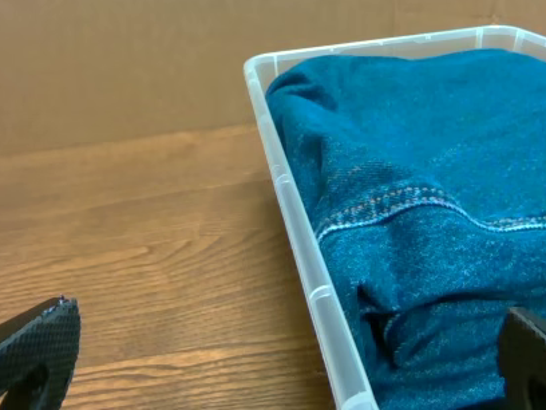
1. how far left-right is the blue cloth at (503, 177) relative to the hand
right: 113 mm
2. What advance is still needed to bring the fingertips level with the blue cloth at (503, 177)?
~131 mm
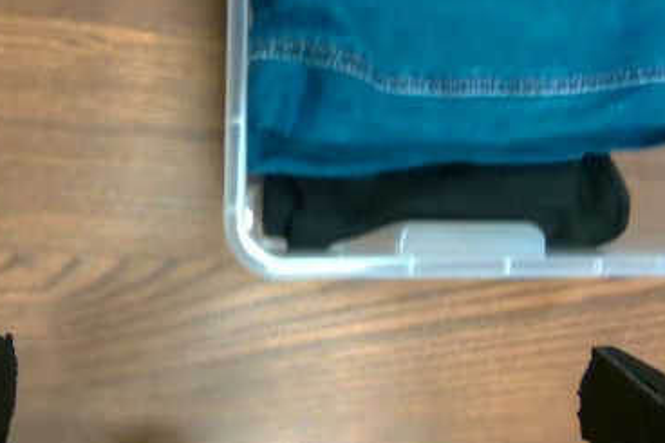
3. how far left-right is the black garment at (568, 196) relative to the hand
right: 170 mm
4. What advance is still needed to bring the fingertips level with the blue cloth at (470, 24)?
~252 mm
